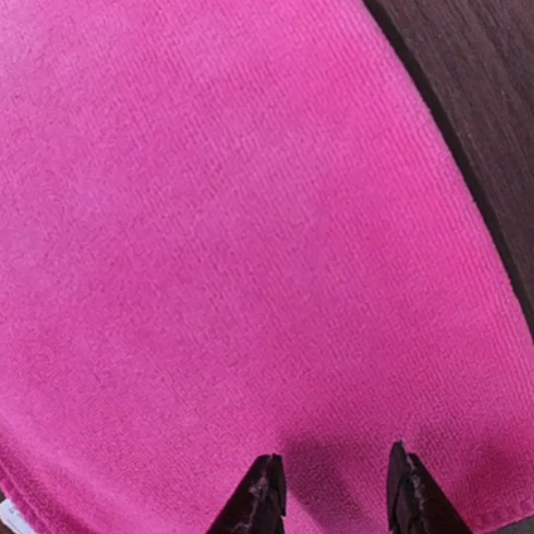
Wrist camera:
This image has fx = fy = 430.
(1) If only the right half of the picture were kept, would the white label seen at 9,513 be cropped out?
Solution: yes
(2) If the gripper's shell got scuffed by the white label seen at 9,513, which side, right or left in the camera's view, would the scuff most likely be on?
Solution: left
